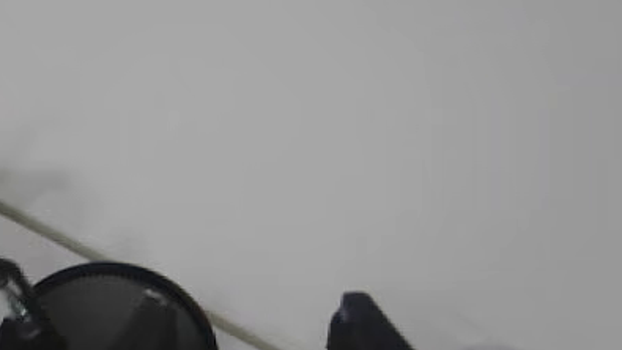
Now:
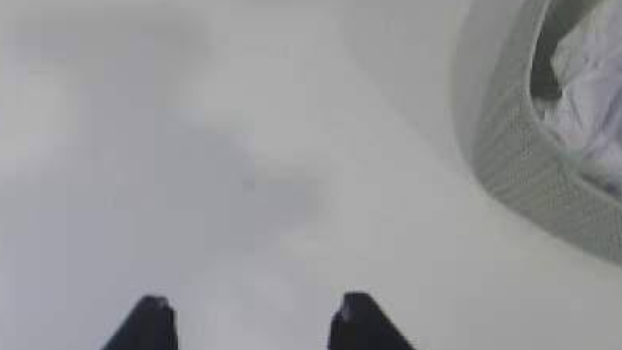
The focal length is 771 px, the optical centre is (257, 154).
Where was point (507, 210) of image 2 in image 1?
out of view
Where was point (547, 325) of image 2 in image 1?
out of view
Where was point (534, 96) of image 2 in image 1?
out of view
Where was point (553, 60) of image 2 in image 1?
out of view
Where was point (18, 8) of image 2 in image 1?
out of view
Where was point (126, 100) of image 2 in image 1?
out of view
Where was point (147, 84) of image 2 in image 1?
out of view
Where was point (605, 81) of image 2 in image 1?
out of view
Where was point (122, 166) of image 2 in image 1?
out of view
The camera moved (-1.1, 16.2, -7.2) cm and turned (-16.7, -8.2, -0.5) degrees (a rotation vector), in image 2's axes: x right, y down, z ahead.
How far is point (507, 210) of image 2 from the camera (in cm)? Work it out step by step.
Same point in image 1: out of view, so can't triangulate
Depth by eye ≈ 41.8 cm
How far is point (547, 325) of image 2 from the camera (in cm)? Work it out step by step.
Same point in image 1: out of view, so can't triangulate
Depth by eye ≈ 39.7 cm
